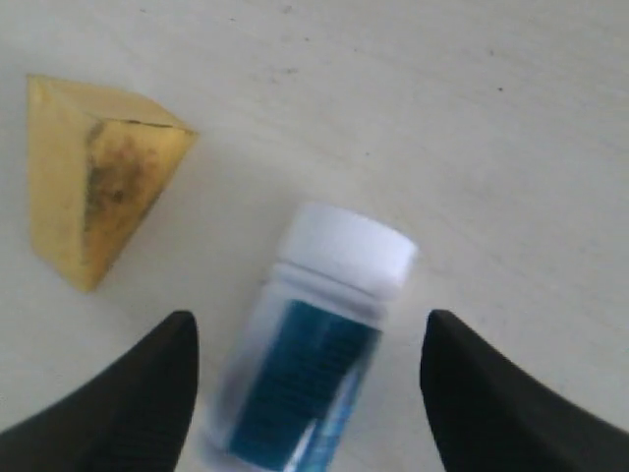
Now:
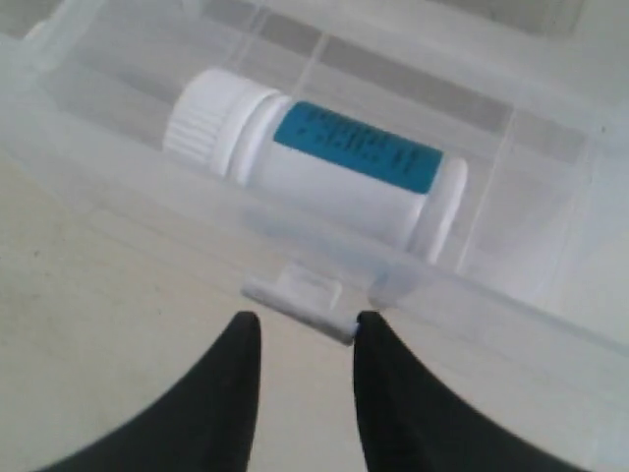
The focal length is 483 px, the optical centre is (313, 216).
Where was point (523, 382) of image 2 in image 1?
out of view
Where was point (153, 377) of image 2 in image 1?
[499, 198]
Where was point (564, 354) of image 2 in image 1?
out of view
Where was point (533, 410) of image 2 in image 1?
out of view
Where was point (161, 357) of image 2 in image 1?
[509, 166]
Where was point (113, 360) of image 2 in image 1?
[423, 169]
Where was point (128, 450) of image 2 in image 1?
on the gripper
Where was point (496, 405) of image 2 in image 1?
out of view
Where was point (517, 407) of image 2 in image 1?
out of view
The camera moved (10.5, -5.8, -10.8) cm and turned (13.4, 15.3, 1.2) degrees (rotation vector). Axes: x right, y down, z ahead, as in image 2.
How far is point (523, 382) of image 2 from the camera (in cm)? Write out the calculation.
In image 1: out of view, so can't triangulate
Depth by eye ≈ 26.8 cm
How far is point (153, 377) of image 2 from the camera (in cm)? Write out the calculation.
In image 1: (499, 198)
Lens distortion: small
With the camera's turn undone = (499, 198) rotated by (-13.4, -15.3, -1.2) degrees = (364, 308)
Parallax in x = 364 - 153 = 211 px
Pixels from centre = 364 - 313 = 51 px
Depth = (focal length × move right - pixels from centre × move ahead) / parallax = (483 × 10.5 - 51 × (-10.8)) / 211 = (5071.5 - (-550.8)) / 211 = 5622.3 / 211 = 26.6 cm
